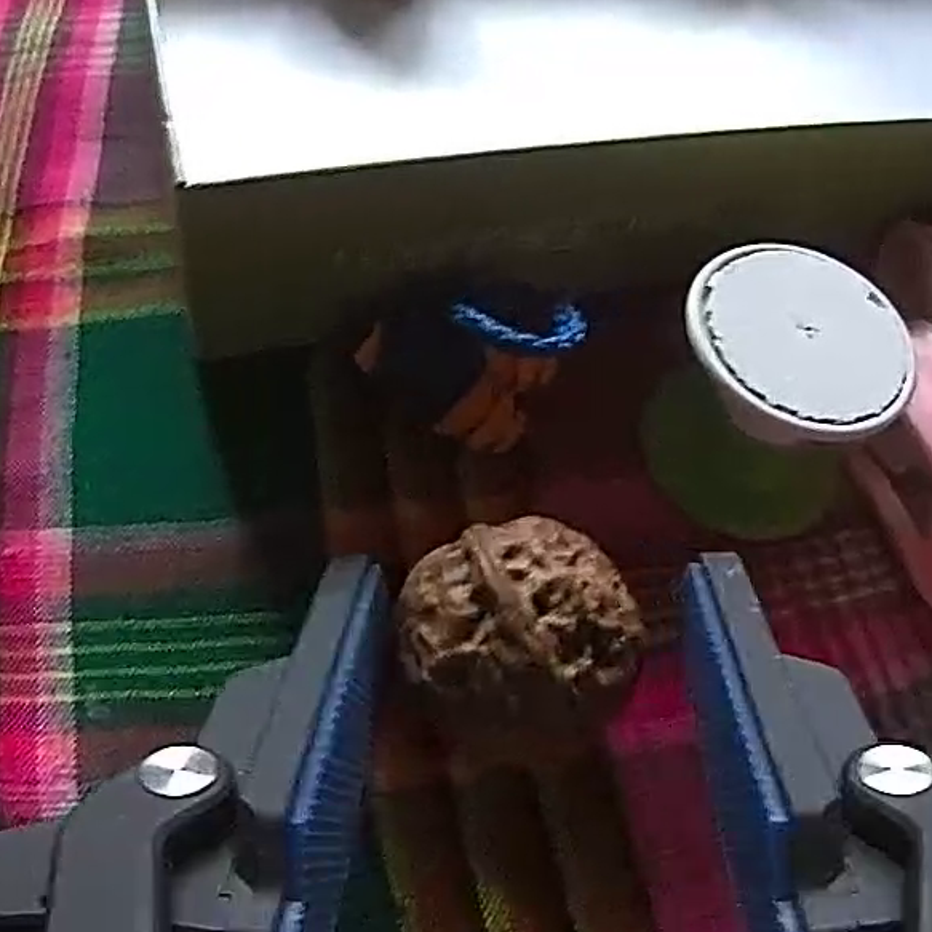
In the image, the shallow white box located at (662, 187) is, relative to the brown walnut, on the right.
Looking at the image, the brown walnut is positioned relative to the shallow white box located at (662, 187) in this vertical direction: down.
